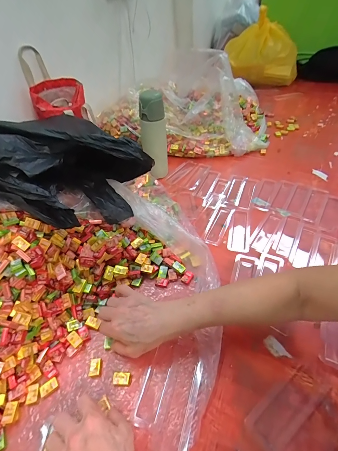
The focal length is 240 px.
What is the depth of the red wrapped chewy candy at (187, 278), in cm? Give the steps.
Endpoints: (191, 271), (183, 283)
Real size ≈ 2.9 cm
Size in pixels = sqrt((191 - 183)^2 + (283 - 271)^2) = 14 px
Distance = focal length * real size / size in pixels = 240 * 2.9 / 14 = 49.7 cm
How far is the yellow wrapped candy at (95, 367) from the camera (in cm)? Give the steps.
Endpoints: (96, 358), (93, 377)
Real size ≈ 3.1 cm
Size in pixels = sqrt((96 - 93)^2 + (377 - 358)^2) = 19 px
Distance = focal length * real size / size in pixels = 240 * 3.1 / 19 = 39.2 cm
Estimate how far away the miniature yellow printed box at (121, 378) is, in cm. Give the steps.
Endpoints: (112, 379), (130, 379)
Real size ≈ 2.9 cm
Size in pixels = 130 - 112 = 18 px
Distance = focal length * real size / size in pixels = 240 * 2.9 / 18 = 38.7 cm
